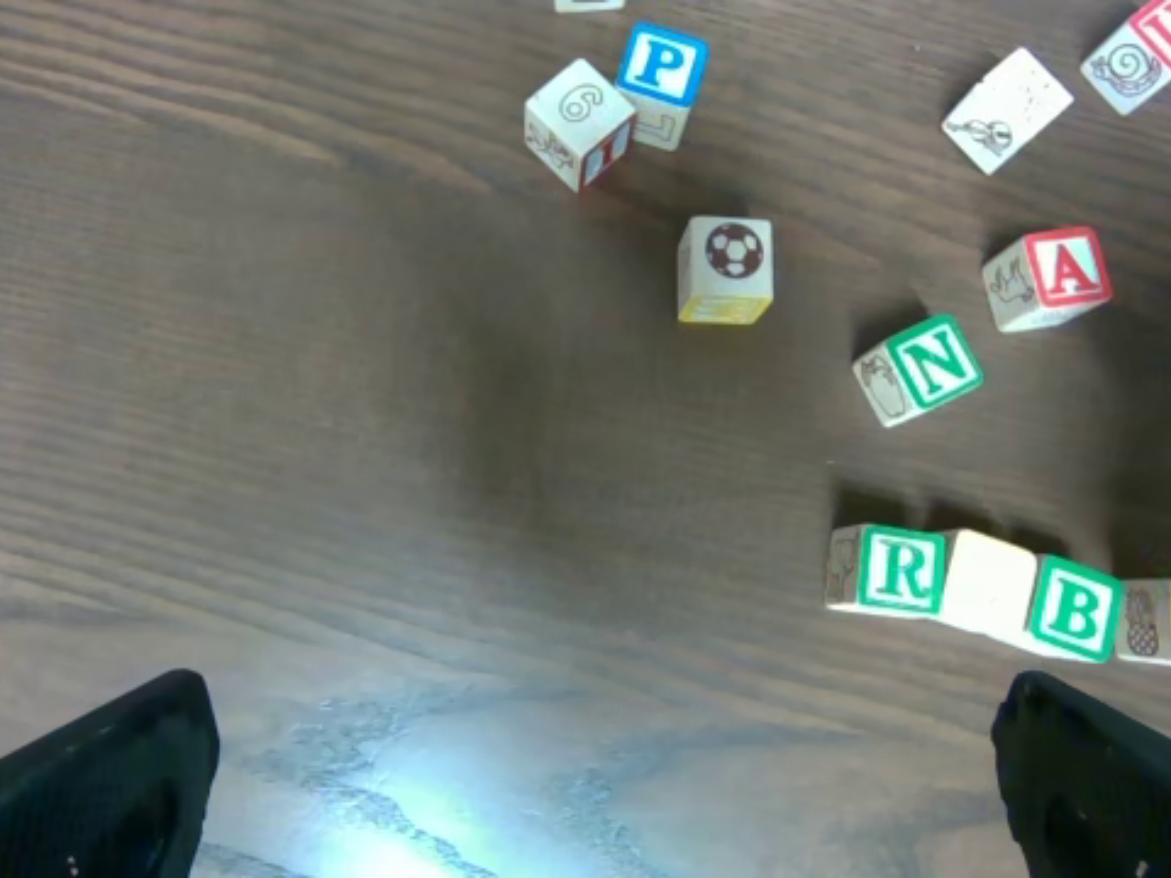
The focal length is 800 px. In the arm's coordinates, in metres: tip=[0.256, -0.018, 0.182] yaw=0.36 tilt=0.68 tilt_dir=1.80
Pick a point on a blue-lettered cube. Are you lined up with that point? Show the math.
Blue-lettered cube: at (667, 57)
Spot straight below the gripper: (537, 648)
Error right in the image ~ 0.042 m
Error up in the image ~ 0.216 m
Image right, in the arm's axes = (cos(yaw), sin(yaw)) = (cos(0.36), sin(0.36)) = (0.936, 0.352)
Image up, in the arm's axes = (-sin(yaw), cos(yaw)) = (-0.352, 0.936)
Move = error right * image right + error up * image up = 0.042 * (0.936, 0.352) + 0.216 * (-0.352, 0.936) = (-0.037, 0.217) m
New position = tip + move = (0.256, -0.018) + (-0.037, 0.217) = (0.219, 0.199) m
Distance to move = sqrt((-0.037)**2 + 0.217**2) = 0.220 m
Lined up (within 0.02 m)? 0.220 >= 0.02, so no
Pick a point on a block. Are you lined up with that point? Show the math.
Block: at (579, 118)
Spot straight below the gripper: (537, 648)
Error right in the image ~ 0.009 m
Error up in the image ~ 0.189 m
Image right, in the arm's axes = (cos(yaw), sin(yaw)) = (cos(0.36), sin(0.36)) = (0.936, 0.352)
Image up, in the arm's axes = (-sin(yaw), cos(yaw)) = (-0.352, 0.936)
Move = error right * image right + error up * image up = 0.009 * (0.936, 0.352) + 0.189 * (-0.352, 0.936) = (-0.058, 0.180) m
New position = tip + move = (0.256, -0.018) + (-0.058, 0.180) = (0.198, 0.162) m
Distance to move = sqrt((-0.058)**2 + 0.180**2) = 0.189 m
Lined up (within 0.02 m)? 0.189 >= 0.02, so no
